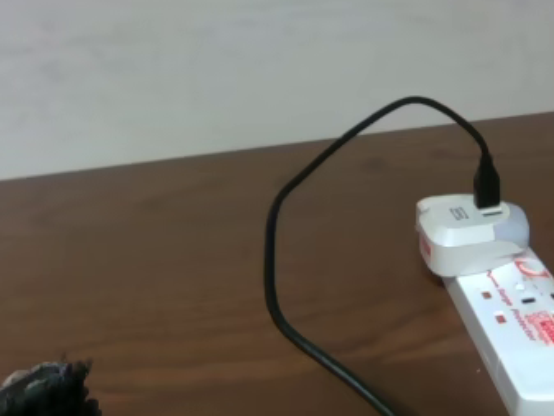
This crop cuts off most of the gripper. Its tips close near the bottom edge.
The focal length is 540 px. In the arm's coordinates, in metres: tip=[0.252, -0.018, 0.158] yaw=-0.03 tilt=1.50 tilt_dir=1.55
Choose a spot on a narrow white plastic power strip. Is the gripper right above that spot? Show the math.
Narrow white plastic power strip: pixel (548, 357)
Spot straight below the gripper: below the picture
Offset right in the picture ≈ 0.101 m
Offset up in the picture ≈ 0.147 m
Picture right, in the arm's axes = (cos(yaw), sin(yaw)) = (cos(-0.03), sin(-0.03)) = (1.000, -0.030)
Picture up, in the arm's axes = (-sin(yaw), cos(yaw)) = (0.030, 1.000)
Move = offset right × picture right + offset up × picture up = 0.101 × (1.000, -0.030) + 0.147 × (0.030, 1.000) = (0.105, 0.144) m
Goal = tip + move = (0.252, -0.018) + (0.105, 0.144) = (0.357, 0.126) m
Length of the move = √(0.105² + 0.144²) = 0.178 m
Lined up (within 0.02 m)? 0.178 ≥ 0.02, so no
